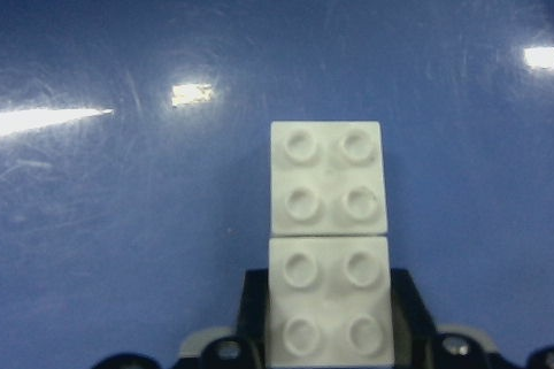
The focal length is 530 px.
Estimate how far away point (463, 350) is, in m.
0.111
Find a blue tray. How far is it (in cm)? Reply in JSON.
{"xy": [143, 0], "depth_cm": 18.7}
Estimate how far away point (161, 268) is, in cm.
15.9
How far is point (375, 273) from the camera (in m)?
0.141
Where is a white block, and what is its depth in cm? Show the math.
Location: (326, 185)
Edges: (329, 122), (329, 235)
Span in pixels = 235 - 122 = 113 px
Actual span ≈ 3.2 cm
Depth = focal length × actual span / span in pixels = 530 × 3.2 / 113 = 15.0 cm
